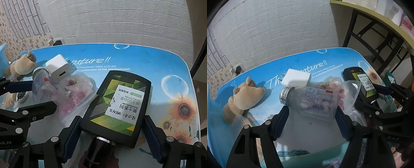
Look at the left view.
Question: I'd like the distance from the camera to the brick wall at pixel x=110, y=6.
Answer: 461 mm

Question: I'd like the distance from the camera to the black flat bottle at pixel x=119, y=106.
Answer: 110 mm

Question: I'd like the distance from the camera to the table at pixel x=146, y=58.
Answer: 185 mm

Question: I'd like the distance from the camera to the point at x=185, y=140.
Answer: 90 mm

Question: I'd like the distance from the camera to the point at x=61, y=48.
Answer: 266 mm

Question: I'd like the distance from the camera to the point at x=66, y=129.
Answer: 87 mm

